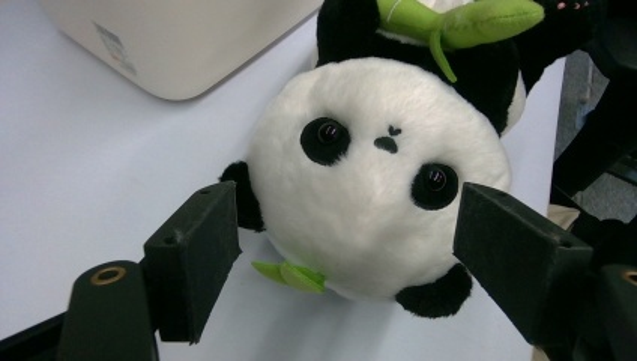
Taking depth into account, the spot at pixel x=223, y=62 and the spot at pixel x=410, y=301 are 222 mm apart.
The estimated distance from the spot at pixel x=42, y=312 to the spot at pixel x=287, y=179 is 165 mm.
Straight-line distance, the spot at pixel x=60, y=244 to the spot at pixel x=116, y=65: 134 mm.
Of the pair the spot at pixel x=116, y=65 and the spot at pixel x=42, y=312, the one farther out is the spot at pixel x=116, y=65.
Of the spot at pixel x=223, y=62 and the spot at pixel x=60, y=244, the shallower in depth is the spot at pixel x=60, y=244.
The z-distance from the camera to the spot at pixel x=410, y=301 is 149 mm.
